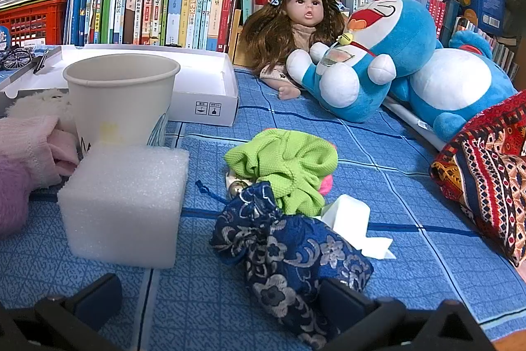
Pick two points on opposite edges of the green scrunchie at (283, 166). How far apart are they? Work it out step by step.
Physical span: about 7.1 cm
Opposite edges: (228, 150), (321, 181)
Span in pixels = sqrt((321 - 228)^2 + (181 - 150)^2) = 98 px
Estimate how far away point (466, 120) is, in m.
0.305
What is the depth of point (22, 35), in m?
0.500
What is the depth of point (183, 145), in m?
0.276
